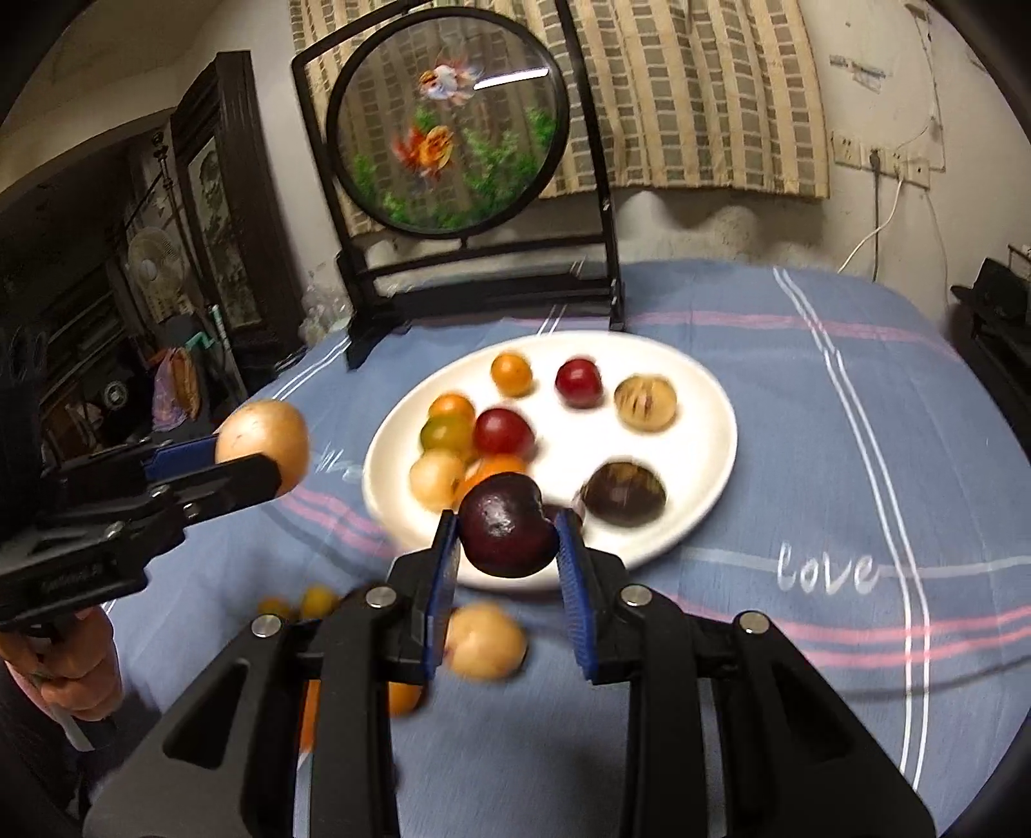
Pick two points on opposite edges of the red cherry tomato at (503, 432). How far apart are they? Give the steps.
True size ≈ 4.0 cm
Endpoints: (474, 428), (534, 437)
Size in pixels = sqrt((534 - 474)^2 + (437 - 428)^2) = 61 px
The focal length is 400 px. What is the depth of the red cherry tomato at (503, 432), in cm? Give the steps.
Depth = focal length * true size / size in pixels = 400 * 4.0 / 61 = 26.2 cm
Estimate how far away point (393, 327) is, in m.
0.568
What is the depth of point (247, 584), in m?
0.225
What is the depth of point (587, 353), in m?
0.344
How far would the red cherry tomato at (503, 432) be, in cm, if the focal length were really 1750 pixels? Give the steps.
Depth = focal length * true size / size in pixels = 1750 * 4.0 / 61 = 114.8 cm
